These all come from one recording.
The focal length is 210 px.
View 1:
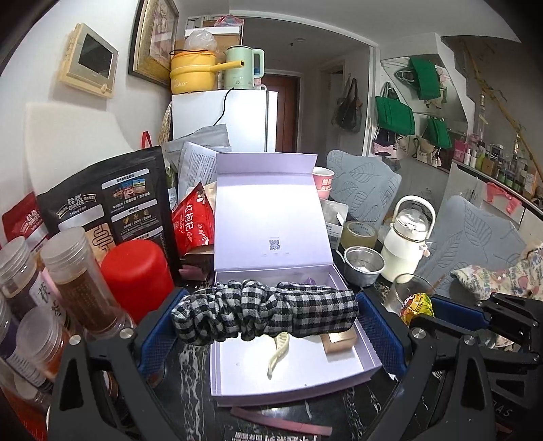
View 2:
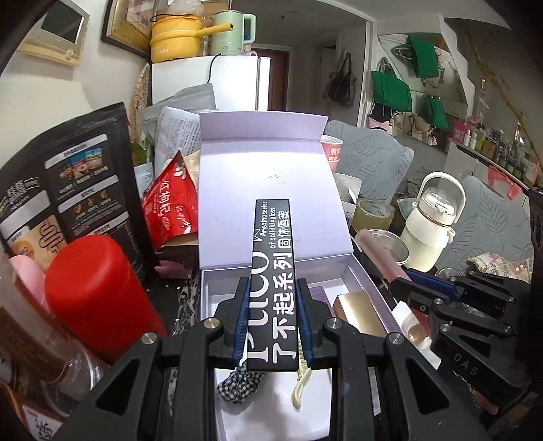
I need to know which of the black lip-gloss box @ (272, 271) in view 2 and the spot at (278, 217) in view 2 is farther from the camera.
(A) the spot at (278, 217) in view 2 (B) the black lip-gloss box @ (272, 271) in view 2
(A)
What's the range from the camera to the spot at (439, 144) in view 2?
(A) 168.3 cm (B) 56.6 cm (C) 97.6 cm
(A)
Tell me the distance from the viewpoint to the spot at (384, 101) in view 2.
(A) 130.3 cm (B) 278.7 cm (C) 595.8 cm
(A)
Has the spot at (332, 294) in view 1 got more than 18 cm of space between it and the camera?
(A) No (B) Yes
(A)
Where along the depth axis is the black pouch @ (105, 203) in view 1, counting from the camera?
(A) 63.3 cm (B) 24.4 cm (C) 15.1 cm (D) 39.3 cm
(B)
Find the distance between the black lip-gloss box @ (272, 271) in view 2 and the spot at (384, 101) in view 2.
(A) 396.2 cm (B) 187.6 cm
(B)
